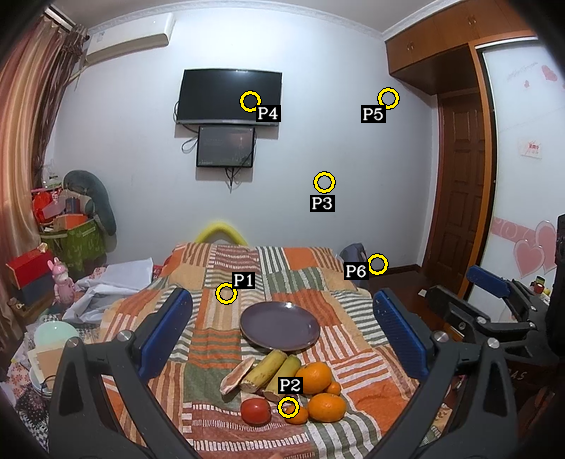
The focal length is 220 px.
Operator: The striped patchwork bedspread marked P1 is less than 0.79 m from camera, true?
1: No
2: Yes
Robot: 2
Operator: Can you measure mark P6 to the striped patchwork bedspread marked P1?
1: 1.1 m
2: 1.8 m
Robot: 2
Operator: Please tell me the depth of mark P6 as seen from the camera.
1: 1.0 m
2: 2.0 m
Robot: 2
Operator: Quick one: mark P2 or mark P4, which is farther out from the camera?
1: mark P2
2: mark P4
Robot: 2
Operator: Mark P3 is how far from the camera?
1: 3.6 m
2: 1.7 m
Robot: 2
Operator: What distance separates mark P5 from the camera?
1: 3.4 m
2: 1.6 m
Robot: 2
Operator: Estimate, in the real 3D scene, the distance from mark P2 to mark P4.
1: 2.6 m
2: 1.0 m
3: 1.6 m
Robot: 3
